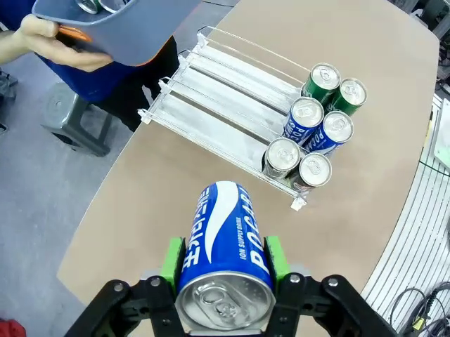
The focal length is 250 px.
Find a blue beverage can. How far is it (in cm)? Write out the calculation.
Pixel: (305, 116)
Edge pixels: (289, 112), (315, 126)
Size in the image = √((315 - 289)² + (126 - 112)²) = 30 px
Real size ≈ 4.5 cm
Depth = focal length · real size / size in the image = 250 · 4.5 / 30 = 37.5 cm
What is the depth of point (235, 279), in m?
0.103
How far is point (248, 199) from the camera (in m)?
0.193
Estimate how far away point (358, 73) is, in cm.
52.3
